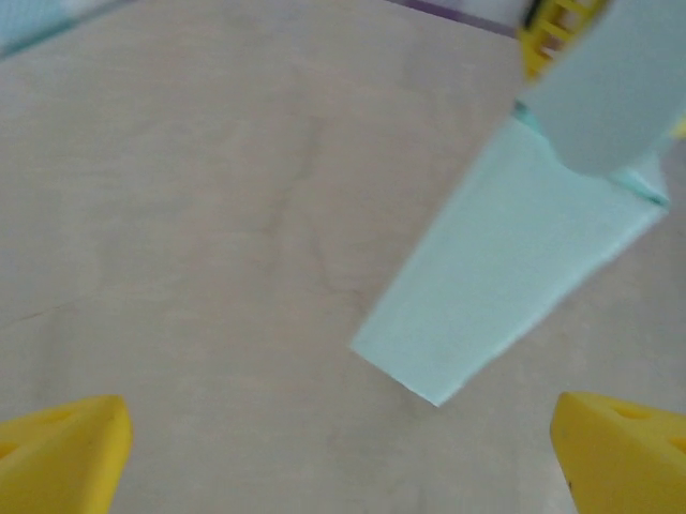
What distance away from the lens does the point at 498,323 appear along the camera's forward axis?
0.432ft

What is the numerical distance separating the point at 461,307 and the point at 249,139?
295 mm

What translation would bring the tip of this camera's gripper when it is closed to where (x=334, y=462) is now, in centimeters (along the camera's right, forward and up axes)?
(-0.2, 12.6, -7.1)

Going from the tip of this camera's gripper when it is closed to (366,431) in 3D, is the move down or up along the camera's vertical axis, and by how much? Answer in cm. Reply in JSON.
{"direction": "down", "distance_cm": 6.0}

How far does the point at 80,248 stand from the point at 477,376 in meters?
0.27

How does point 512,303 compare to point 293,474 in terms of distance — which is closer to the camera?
point 512,303

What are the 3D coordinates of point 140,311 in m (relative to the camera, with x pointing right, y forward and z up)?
(-0.122, 0.261, -0.033)

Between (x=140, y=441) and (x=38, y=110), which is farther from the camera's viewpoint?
(x=38, y=110)

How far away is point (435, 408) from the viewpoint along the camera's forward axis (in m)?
0.24

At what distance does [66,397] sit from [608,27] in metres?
0.27

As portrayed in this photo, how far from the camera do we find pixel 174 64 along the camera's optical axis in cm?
44.2

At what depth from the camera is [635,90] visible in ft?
0.28

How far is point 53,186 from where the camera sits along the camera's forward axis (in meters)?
0.32

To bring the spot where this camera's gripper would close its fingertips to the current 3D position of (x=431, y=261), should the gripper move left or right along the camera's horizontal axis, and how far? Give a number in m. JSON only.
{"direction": "right", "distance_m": 0.028}

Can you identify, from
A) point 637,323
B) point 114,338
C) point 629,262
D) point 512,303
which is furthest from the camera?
point 629,262

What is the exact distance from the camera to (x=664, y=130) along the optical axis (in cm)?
8.3

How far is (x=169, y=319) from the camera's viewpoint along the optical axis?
260mm

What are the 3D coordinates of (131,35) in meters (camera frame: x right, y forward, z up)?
(-0.232, 0.470, 0.252)

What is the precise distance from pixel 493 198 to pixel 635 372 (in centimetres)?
23.2

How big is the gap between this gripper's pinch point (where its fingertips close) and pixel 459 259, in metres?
0.06

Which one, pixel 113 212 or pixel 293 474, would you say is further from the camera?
pixel 113 212

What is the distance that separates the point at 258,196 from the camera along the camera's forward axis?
0.33 metres

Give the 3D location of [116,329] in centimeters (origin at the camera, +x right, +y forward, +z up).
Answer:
(-13.3, 25.3, -4.3)

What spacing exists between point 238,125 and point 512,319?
32.7 centimetres

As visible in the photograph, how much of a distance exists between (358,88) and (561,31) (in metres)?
0.29

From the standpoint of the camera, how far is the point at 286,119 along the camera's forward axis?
400 mm

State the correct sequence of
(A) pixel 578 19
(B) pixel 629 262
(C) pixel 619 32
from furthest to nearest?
(B) pixel 629 262
(A) pixel 578 19
(C) pixel 619 32
